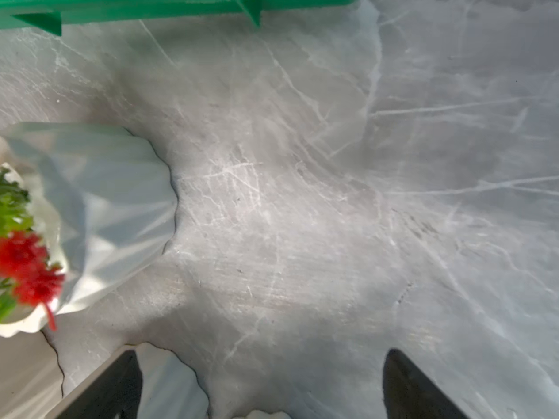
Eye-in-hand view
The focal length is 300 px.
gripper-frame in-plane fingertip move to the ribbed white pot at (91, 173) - Left 7.8 centimeters, up 3.7 centimeters
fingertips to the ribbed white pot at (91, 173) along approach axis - 6.2 centimeters
